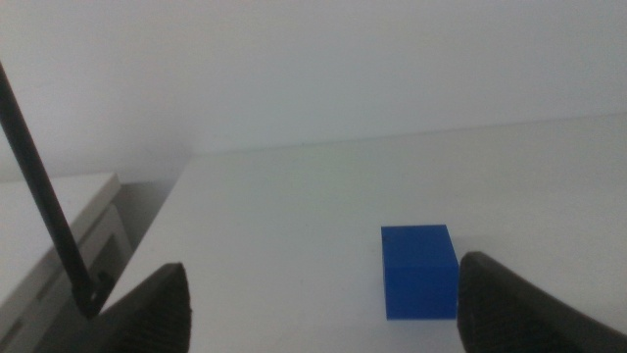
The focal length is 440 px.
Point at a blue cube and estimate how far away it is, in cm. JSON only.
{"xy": [419, 272], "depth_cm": 30.6}
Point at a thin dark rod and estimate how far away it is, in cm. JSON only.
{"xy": [44, 196], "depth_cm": 42.5}
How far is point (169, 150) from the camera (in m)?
0.664
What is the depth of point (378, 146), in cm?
62.2
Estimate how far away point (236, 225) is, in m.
0.486
